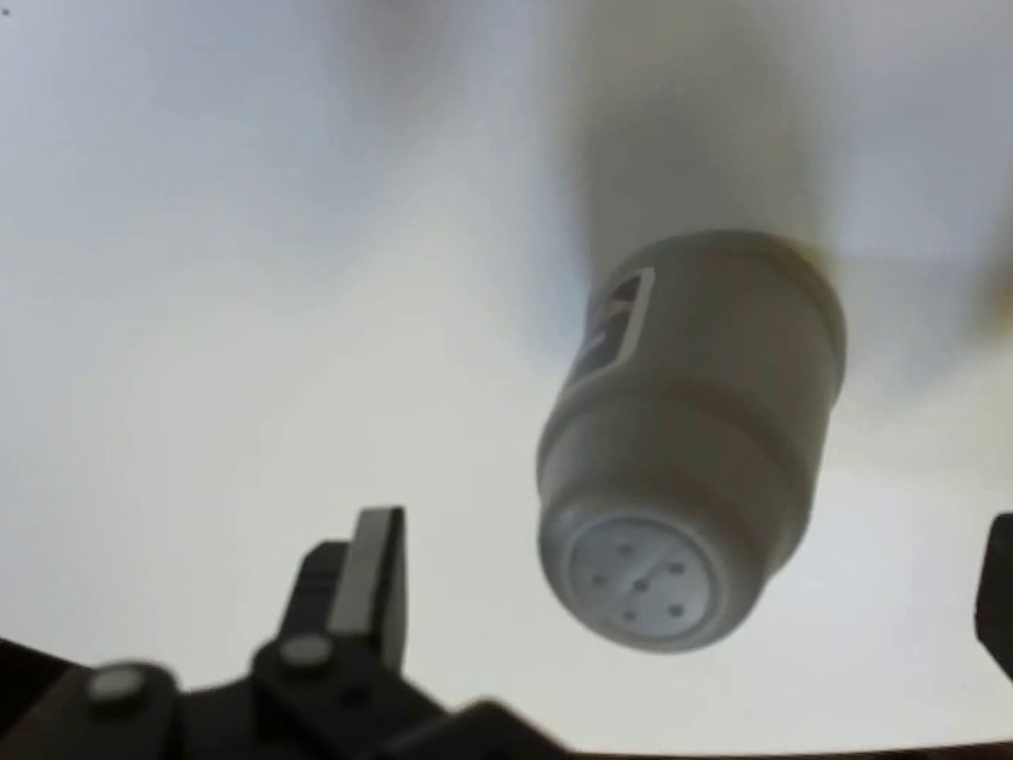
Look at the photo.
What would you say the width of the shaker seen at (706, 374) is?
I'd say 3.9 centimetres.
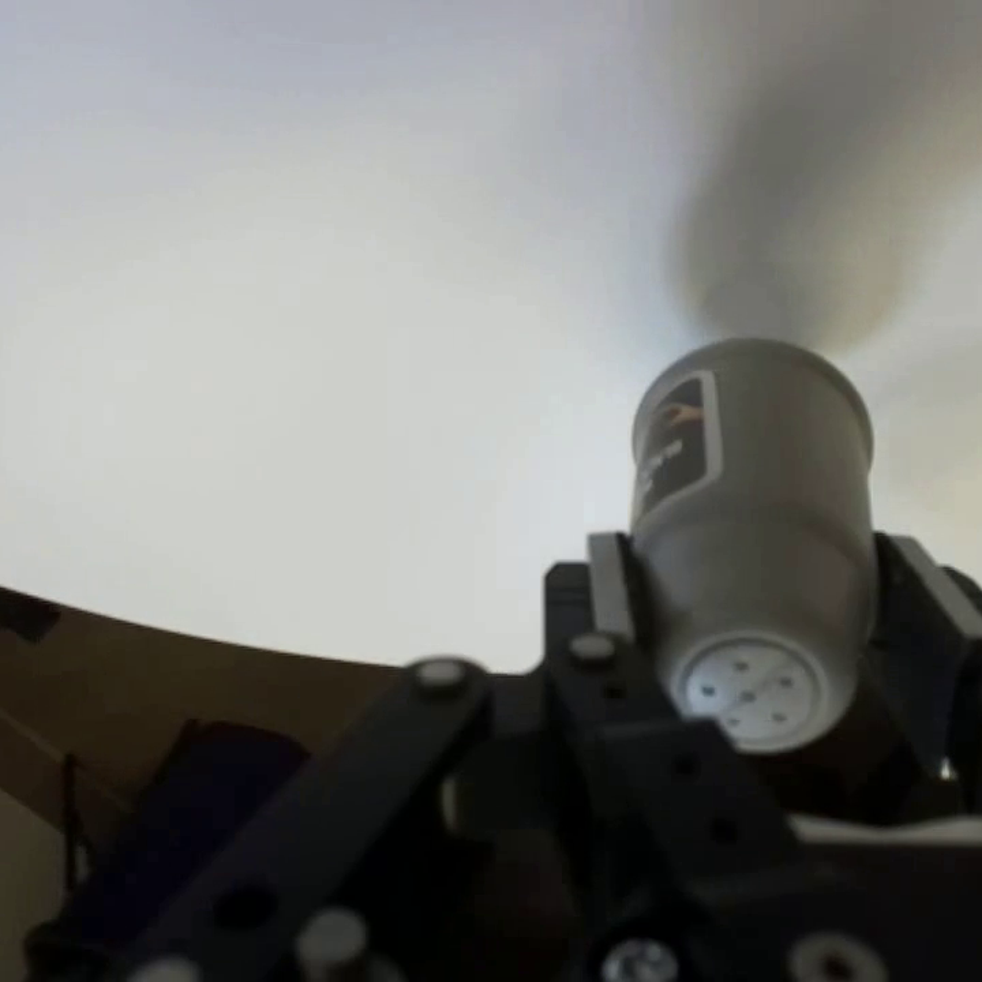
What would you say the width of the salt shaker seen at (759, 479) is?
I'd say 3.7 centimetres.
